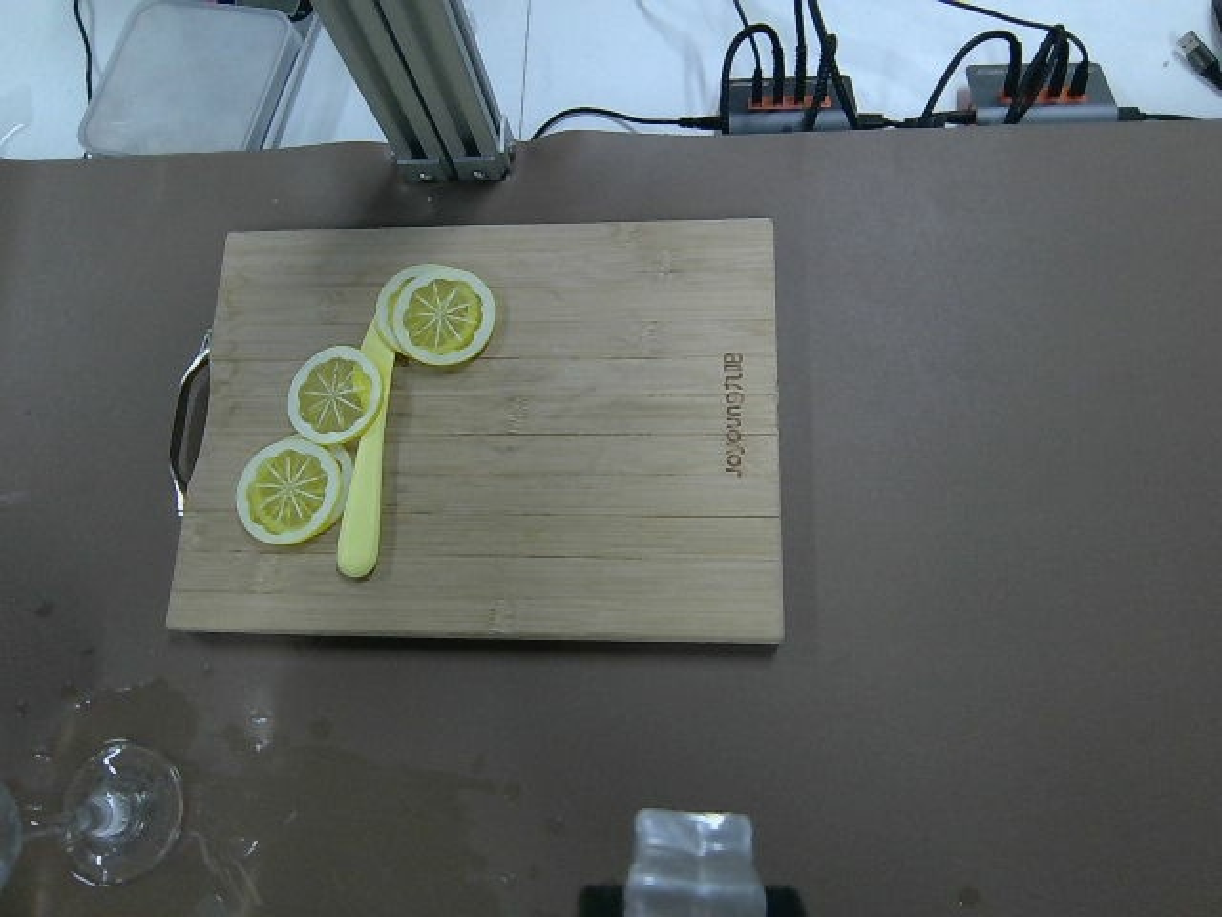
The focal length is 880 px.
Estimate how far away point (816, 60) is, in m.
0.666
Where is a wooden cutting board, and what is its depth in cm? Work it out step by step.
Position in the image: (583, 491)
Edges: (207, 431), (776, 431)
Span in the image = 776 - 207 = 569 px
True span ≈ 32.0 cm
Distance from the camera = focal length × true span / span in the image = 880 × 32.0 / 569 = 49.5 cm
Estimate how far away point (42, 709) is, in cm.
48.7
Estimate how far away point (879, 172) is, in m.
0.523
